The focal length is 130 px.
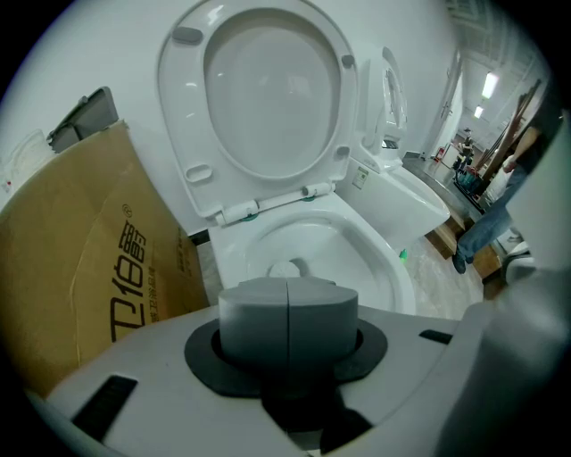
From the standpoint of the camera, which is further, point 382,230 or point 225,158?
point 382,230

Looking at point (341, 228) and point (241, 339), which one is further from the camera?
point (341, 228)

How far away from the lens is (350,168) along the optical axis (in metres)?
0.62

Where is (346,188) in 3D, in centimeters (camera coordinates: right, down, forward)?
(34.5, -23.4, 70.7)

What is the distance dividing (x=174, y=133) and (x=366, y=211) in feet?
2.58

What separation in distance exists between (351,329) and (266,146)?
0.845 ft

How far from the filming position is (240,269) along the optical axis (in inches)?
8.90

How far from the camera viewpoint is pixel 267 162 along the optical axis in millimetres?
228

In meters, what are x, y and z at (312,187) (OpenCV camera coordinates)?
(0.066, -0.103, 0.316)

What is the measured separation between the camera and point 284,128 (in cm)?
20.3

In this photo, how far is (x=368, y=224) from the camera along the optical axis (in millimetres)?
314

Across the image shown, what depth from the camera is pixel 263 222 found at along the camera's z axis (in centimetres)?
29.6

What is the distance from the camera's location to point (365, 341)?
0.163 feet

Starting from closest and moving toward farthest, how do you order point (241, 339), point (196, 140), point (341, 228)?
point (241, 339)
point (196, 140)
point (341, 228)

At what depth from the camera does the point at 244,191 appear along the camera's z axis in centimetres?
23.9

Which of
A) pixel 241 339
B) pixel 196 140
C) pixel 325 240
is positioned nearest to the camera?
pixel 241 339

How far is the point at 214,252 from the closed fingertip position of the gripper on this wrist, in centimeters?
19.5

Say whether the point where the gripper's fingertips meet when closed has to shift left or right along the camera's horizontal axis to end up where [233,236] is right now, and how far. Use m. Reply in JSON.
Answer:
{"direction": "left", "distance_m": 0.115}

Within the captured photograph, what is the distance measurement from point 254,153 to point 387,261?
34.6 centimetres

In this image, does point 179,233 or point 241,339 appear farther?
point 179,233

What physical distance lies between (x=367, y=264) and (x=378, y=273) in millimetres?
39

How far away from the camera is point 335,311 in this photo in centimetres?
5.9

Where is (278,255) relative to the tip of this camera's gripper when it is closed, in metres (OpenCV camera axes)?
(-0.028, 0.022, 0.276)

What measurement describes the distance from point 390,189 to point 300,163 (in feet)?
1.61

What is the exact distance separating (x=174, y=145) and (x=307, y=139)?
8.93 inches

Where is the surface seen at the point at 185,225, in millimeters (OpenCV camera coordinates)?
(-476, -21, 551)

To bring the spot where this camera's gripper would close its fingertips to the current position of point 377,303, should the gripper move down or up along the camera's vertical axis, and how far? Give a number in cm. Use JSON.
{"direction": "down", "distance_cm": 12.1}
